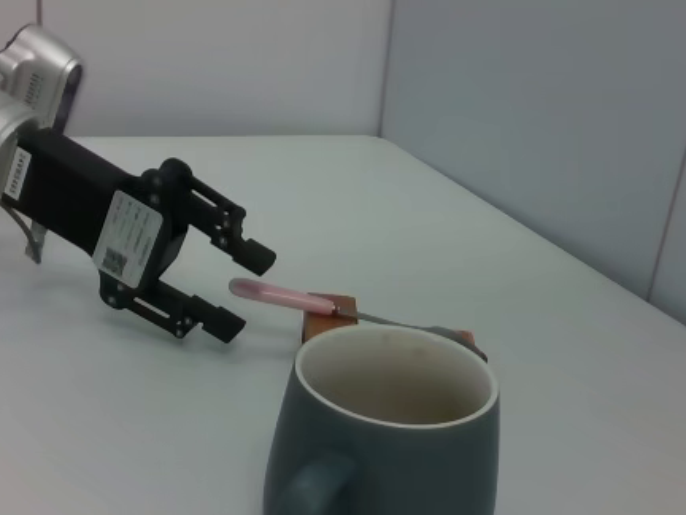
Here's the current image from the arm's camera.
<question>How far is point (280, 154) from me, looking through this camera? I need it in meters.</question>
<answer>0.921 meters</answer>
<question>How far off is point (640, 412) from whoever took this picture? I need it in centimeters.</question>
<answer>53.9 centimeters</answer>
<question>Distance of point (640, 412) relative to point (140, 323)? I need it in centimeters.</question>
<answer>29.3 centimeters</answer>
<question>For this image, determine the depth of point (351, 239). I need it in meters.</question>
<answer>0.738 meters</answer>
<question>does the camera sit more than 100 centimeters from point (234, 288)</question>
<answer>no</answer>
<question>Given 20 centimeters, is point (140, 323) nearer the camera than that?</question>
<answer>no</answer>
